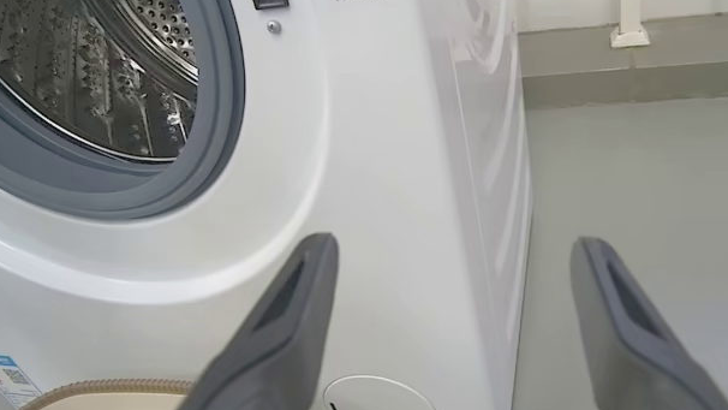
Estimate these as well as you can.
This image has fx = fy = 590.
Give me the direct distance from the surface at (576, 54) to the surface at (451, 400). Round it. around 80 cm
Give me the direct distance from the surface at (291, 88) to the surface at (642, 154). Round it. around 71 cm
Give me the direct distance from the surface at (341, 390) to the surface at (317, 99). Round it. around 29 cm
